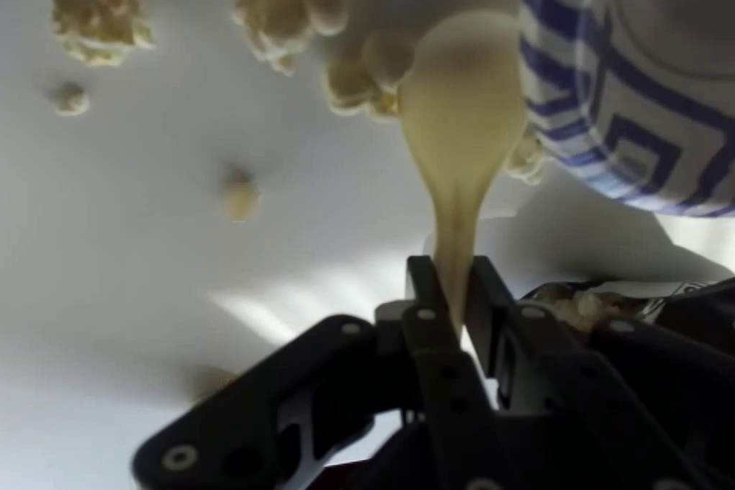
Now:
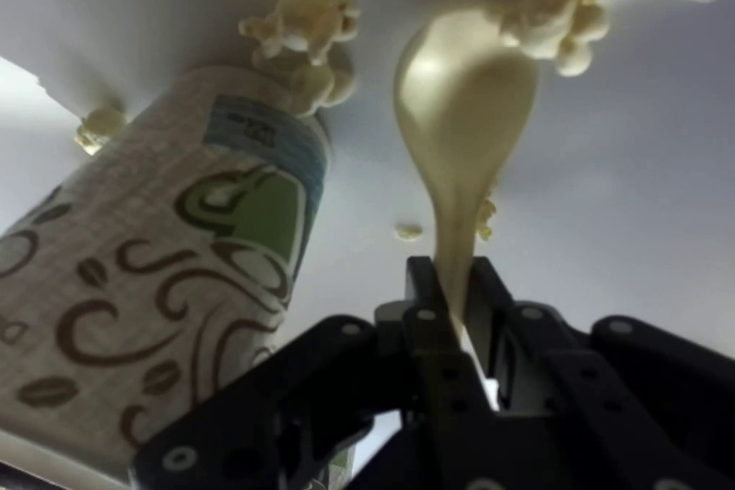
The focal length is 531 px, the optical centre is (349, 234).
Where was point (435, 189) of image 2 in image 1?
moved
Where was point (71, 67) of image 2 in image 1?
out of view
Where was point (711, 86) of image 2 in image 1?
out of view
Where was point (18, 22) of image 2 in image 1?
out of view
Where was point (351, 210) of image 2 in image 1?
out of view
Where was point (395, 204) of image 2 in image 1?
[5, 51]
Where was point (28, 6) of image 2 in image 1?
out of view
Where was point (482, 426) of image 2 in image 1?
on the gripper
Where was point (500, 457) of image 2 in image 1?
on the gripper
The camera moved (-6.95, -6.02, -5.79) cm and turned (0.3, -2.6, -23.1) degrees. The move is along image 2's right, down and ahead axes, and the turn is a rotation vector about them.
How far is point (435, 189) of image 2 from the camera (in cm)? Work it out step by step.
In image 1: it moved, so can't triangulate
Depth by eye ≈ 14.7 cm
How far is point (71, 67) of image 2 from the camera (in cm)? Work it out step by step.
In image 1: out of view, so can't triangulate
Depth by eye ≈ 18.4 cm
